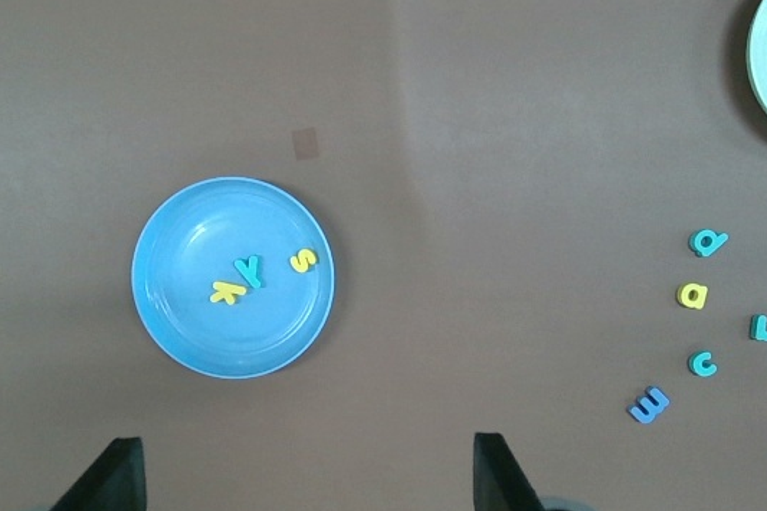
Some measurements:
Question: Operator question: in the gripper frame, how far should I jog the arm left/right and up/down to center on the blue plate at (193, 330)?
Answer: 0.146 m to the left, then 0.069 m down

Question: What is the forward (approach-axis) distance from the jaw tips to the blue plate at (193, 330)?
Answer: 0.396 m

